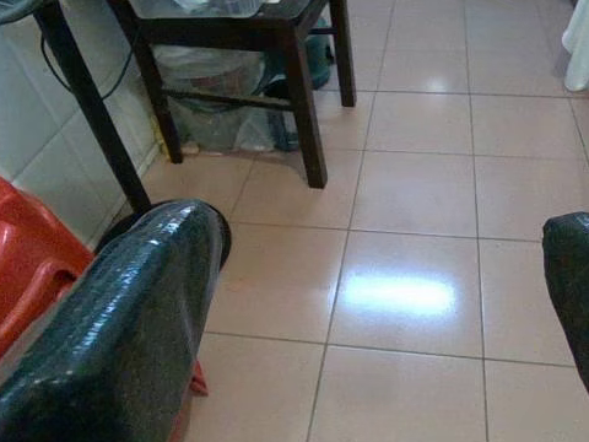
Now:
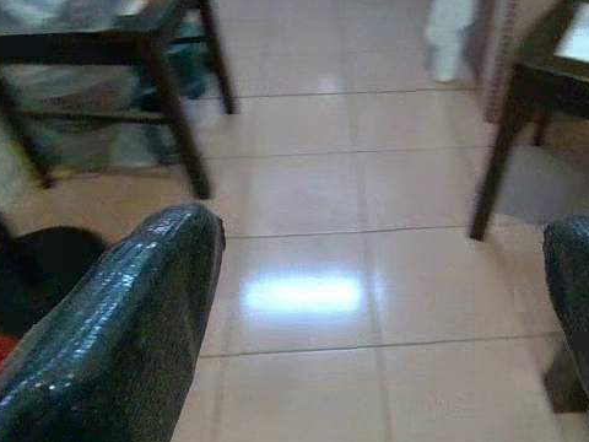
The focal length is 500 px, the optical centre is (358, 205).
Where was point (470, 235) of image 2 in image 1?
out of view
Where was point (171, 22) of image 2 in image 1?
[309, 12]
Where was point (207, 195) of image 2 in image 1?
[322, 185]
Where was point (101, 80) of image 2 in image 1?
[236, 65]
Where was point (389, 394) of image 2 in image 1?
[492, 411]
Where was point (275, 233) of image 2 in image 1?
[385, 229]
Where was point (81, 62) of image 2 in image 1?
[223, 46]
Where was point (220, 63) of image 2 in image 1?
[347, 55]
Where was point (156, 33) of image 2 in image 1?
[296, 22]
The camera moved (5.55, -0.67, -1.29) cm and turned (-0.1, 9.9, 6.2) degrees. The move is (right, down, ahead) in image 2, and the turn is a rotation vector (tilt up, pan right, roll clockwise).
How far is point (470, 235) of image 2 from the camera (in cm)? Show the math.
In image 1: out of view, so can't triangulate
Estimated depth ≈ 104.3 cm
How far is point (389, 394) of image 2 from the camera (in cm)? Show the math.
In image 1: (492, 411)
Lens distortion: small
Corrected for the turn = (492, 411) rotated by (0.1, -9.9, -6.2) degrees = (423, 392)
Shift in x = 423 − 389 = 34 px
Pixels from centre = 423 − 358 = 65 px
Depth = (focal length × move right − pixels from centre × move ahead) / shift = (500 × 5.55 − 65 × (-1.29)) / 34 = (2775 − (-83.85)) / 34 = 2858.85 / 34 = 84.1 cm
